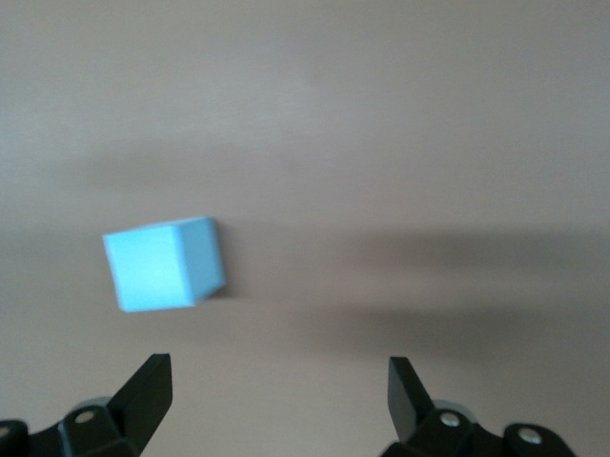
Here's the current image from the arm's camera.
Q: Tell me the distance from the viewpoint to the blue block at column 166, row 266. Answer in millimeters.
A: roughly 260 mm
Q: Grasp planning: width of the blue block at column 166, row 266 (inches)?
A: roughly 3 in
